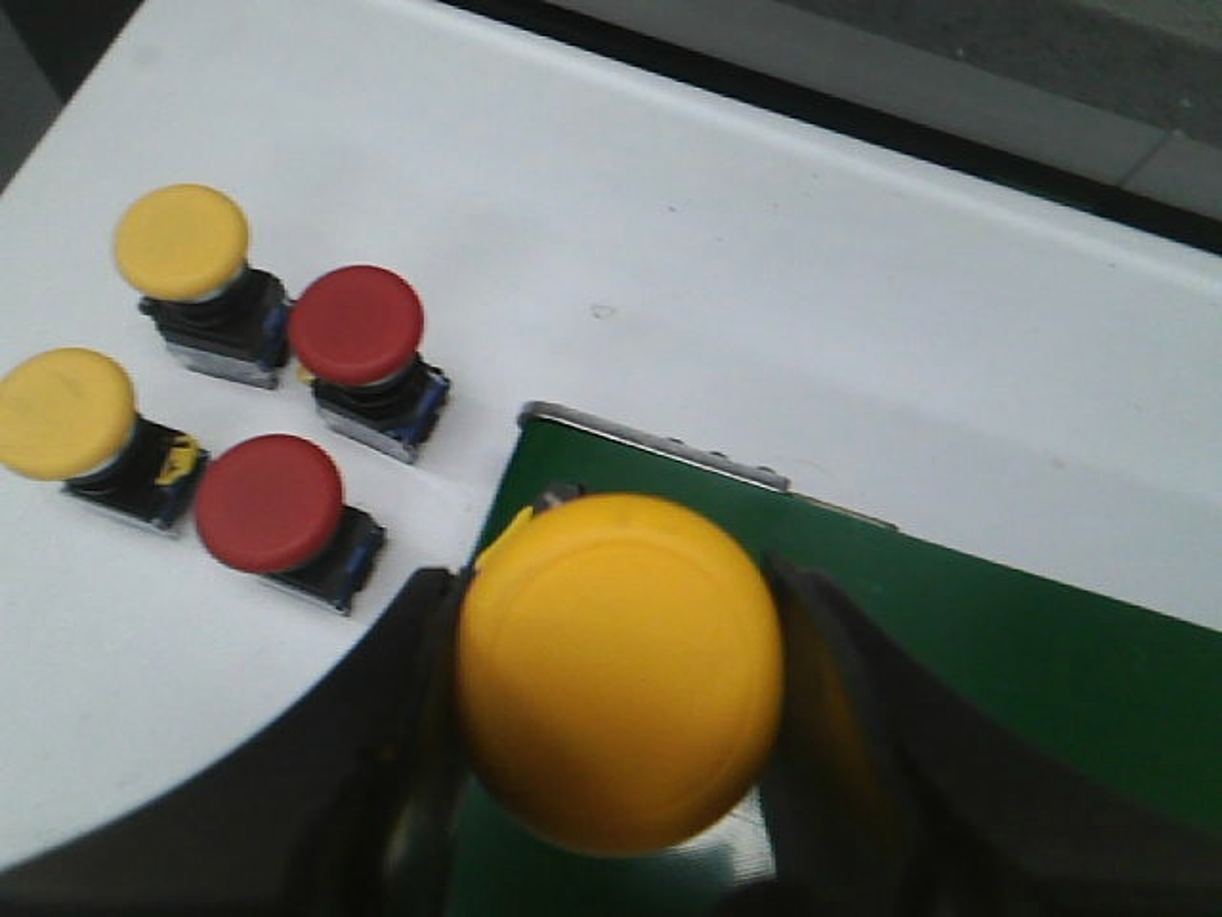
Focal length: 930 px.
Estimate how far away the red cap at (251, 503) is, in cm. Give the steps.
Actual size ≈ 3.7 cm
Endpoints: (197, 503), (342, 503)
Size in the image = 342 - 197 = 145 px
Distance from the camera = focal length * actual size / size in the image = 930 * 3.7 / 145 = 23.7 cm
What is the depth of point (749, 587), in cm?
10.8
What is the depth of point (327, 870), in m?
0.064
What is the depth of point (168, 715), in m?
0.295
